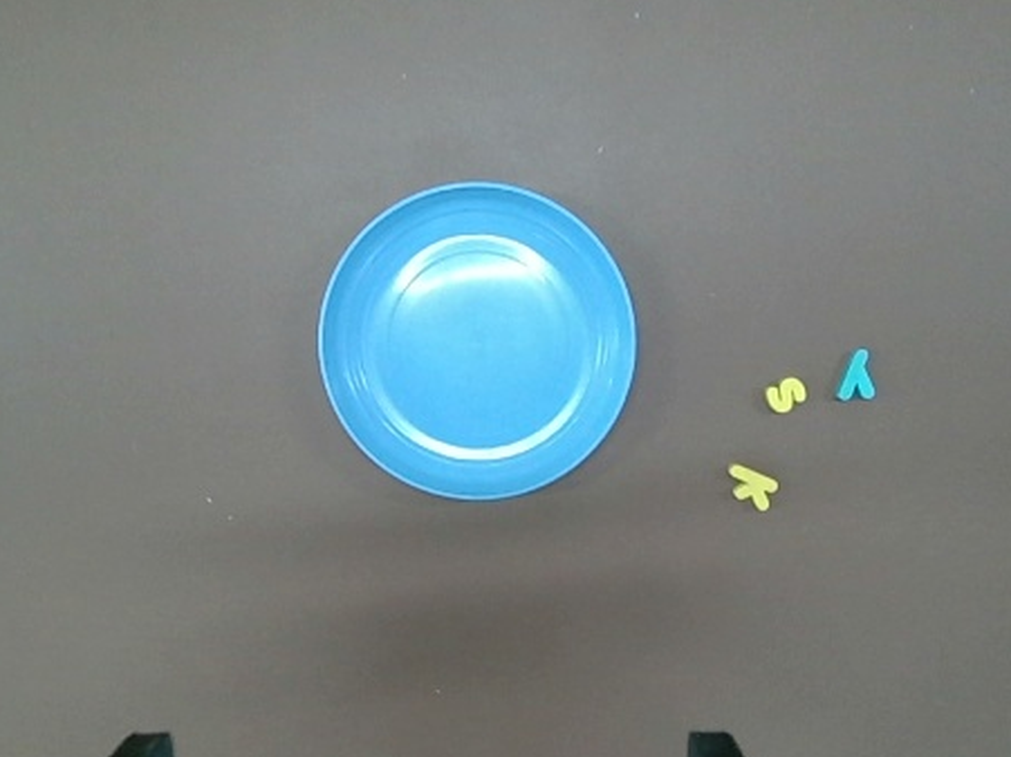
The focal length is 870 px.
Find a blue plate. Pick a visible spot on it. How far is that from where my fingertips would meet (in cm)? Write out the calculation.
Where the fingertips would meet: at (434, 752), depth: about 16.4 cm
Blue plate: at (478, 325), depth: about 55.8 cm
Forward = object depth - fingertip depth = 55.8 - 16.4 = 39.4 cm
Right of the fingertips: about 0.4 cm
Down from the fingertips: about -12.5 cm
Total distance = sqrt(forward^2 + right^2 + down^2) = sqrt(39.4^2 + 0.4^2 + (-12.5)^2) = 41.3 cm
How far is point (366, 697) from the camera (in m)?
0.596
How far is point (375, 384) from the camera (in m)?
0.558
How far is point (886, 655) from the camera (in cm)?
58.8
